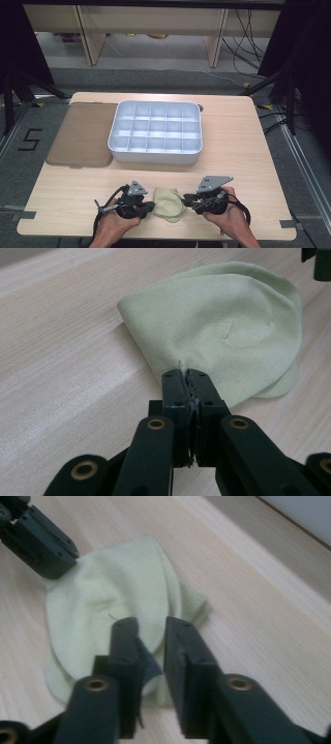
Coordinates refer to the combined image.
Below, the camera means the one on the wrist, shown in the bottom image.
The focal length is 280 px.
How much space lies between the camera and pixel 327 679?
0.515 feet

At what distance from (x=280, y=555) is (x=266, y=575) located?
0.021 m

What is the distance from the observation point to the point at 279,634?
16.9 cm

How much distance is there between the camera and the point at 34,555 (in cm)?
15.2

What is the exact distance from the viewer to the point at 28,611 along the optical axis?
17.5cm

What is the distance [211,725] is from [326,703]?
0.105m

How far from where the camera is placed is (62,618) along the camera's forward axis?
6.22 inches

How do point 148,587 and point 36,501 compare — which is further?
point 36,501

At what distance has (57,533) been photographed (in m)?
0.165

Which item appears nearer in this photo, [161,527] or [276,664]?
[276,664]

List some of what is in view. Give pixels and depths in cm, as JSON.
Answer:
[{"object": "cloth", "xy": [116, 596], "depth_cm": 16.0}]

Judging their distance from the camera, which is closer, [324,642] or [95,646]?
[95,646]

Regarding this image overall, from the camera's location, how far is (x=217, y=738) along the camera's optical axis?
6.8 centimetres

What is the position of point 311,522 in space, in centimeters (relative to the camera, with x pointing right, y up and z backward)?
(9.4, 6.5, -19.8)

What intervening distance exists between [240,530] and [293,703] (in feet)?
0.406

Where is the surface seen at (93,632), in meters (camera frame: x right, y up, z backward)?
(-0.040, -0.007, -0.150)

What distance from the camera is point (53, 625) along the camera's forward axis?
158 mm
